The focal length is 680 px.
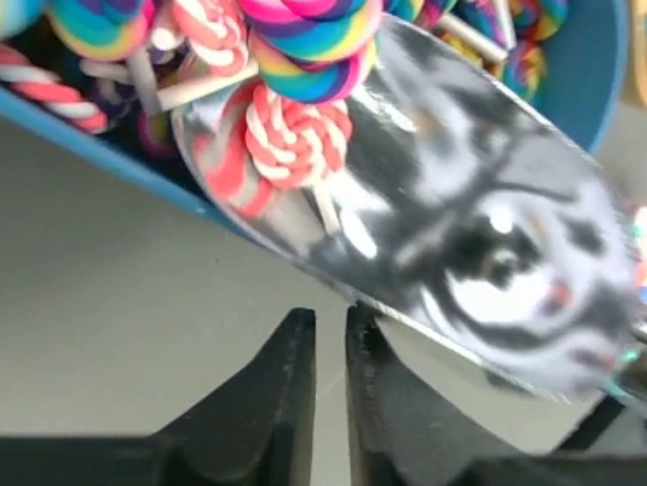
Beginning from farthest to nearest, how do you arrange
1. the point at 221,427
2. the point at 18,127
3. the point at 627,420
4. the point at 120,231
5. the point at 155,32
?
the point at 627,420 > the point at 120,231 > the point at 18,127 > the point at 155,32 > the point at 221,427

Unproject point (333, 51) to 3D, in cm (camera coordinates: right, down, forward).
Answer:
(0.2, -3.2, 11.3)

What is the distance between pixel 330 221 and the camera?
0.438ft

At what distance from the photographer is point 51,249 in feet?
0.483

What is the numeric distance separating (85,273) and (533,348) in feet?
0.344

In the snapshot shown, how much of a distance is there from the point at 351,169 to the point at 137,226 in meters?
0.056

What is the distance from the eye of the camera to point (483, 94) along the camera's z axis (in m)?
0.145

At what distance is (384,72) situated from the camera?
135 millimetres

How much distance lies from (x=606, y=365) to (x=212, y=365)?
104 mm

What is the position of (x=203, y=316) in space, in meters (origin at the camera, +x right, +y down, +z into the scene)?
(-0.032, 0.020, 0.182)

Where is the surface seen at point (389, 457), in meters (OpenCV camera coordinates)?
(0.007, 0.023, 0.072)

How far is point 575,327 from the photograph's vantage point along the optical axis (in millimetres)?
162

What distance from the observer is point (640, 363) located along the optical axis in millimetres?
191

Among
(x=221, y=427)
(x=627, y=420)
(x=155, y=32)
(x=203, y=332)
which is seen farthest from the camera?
(x=627, y=420)

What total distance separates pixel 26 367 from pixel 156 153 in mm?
63

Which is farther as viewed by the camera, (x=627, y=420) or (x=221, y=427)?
(x=627, y=420)

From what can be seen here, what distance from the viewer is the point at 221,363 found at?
0.194 metres

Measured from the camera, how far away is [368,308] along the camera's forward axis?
142mm

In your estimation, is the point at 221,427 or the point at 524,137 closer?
the point at 221,427

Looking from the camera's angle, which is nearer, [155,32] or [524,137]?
[155,32]

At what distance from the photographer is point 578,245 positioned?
0.526 ft

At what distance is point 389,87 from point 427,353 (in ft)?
0.492

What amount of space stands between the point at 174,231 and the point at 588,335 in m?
0.104
